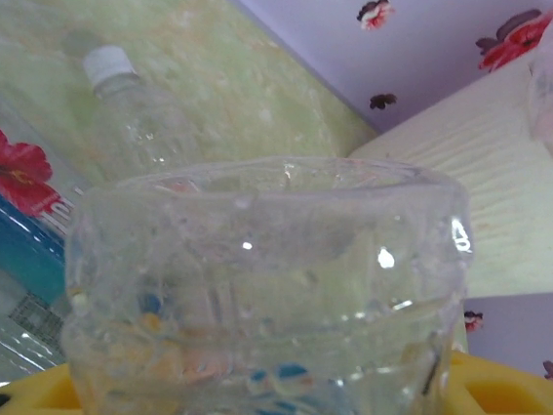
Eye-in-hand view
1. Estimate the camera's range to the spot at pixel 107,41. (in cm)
30.7 cm
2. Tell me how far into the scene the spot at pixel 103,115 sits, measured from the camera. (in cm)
26.0 cm
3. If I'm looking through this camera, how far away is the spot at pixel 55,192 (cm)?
19.9 cm
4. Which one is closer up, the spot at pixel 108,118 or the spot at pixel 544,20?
the spot at pixel 108,118
